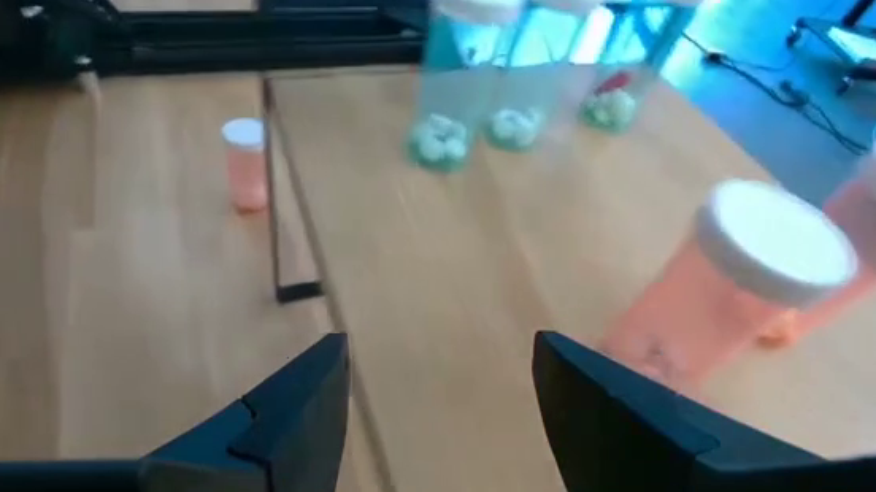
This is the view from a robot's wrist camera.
The pink bottle located at x=243, y=129 lies at roughly 12.5 inches from the camera.
The white cap located at x=773, y=242 has a width of 0.8 inches.
The camera depth at the white cap located at x=773, y=242 is 3.8 inches.
